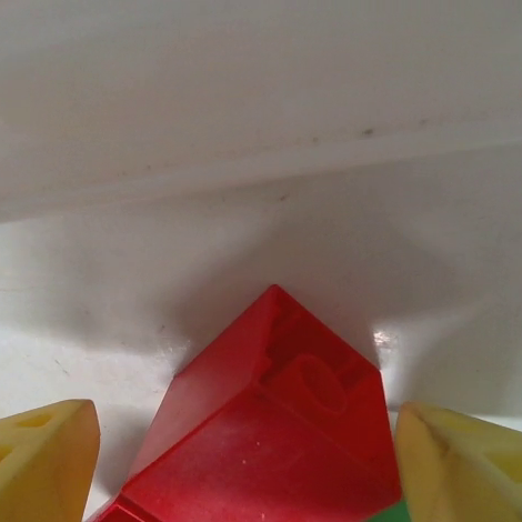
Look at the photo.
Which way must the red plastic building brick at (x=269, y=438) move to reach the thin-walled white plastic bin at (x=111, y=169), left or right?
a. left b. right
a
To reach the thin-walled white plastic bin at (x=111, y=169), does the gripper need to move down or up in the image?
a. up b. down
a
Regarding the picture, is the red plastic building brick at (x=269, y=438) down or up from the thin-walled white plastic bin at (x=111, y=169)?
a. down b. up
a
